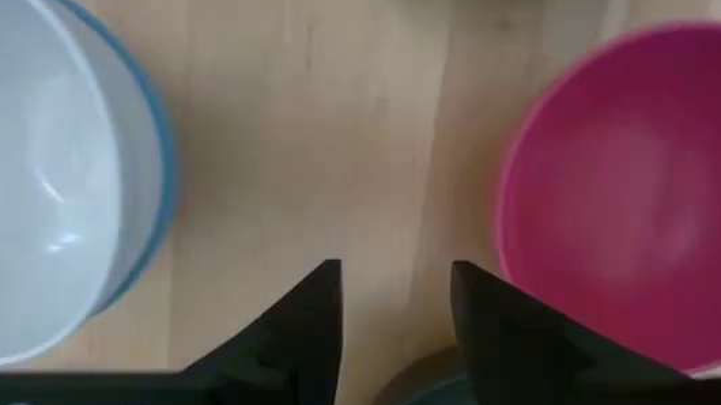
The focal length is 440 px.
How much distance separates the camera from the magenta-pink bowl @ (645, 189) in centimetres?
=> 24.1 cm
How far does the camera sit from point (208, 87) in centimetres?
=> 23.9 cm
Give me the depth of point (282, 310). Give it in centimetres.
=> 7.5 cm
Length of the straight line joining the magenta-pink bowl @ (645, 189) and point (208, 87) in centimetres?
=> 24.4 cm
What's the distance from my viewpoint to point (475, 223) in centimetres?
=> 25.9 cm
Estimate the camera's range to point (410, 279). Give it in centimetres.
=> 26.2 cm
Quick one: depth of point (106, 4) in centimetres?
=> 22.9 cm
